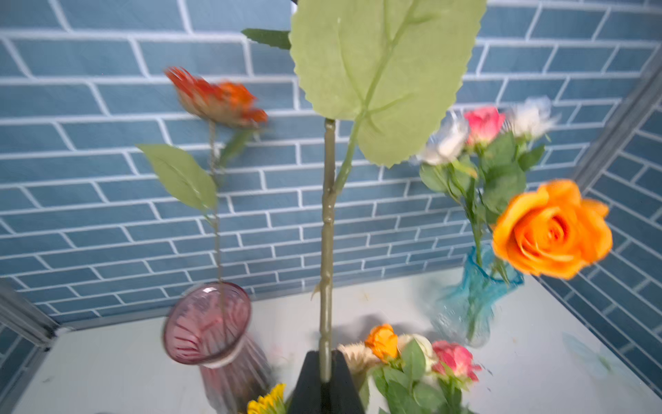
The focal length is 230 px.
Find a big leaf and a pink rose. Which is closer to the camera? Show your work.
Big leaf: at (380, 55), depth ≈ 7.2 cm
Pink rose: at (486, 119), depth ≈ 36.7 cm
Depths: 7.2 < 36.7
Closer: big leaf
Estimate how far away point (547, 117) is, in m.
0.369
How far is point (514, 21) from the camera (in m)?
0.336
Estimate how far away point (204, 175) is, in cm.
27.2
